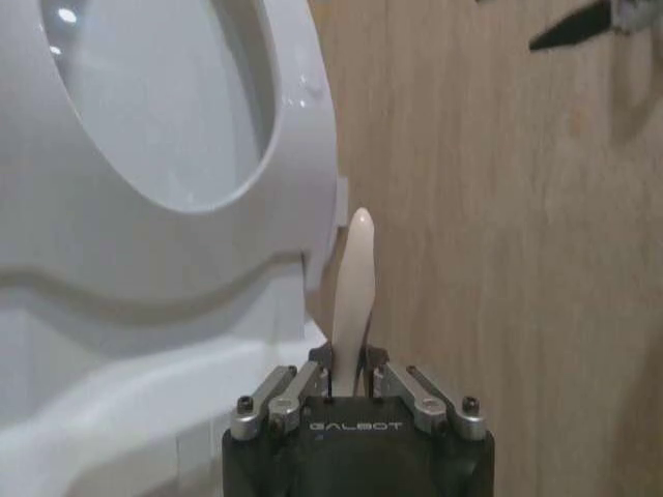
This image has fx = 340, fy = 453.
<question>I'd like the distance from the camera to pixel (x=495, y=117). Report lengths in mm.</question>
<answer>598 mm</answer>
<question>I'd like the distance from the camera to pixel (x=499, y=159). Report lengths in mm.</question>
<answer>595 mm</answer>
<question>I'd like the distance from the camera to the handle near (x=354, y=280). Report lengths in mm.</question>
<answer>178 mm</answer>
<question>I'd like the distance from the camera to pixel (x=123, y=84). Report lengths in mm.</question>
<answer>320 mm</answer>
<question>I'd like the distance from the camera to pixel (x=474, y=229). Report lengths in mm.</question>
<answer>629 mm</answer>
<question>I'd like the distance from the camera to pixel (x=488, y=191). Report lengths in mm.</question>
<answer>611 mm</answer>
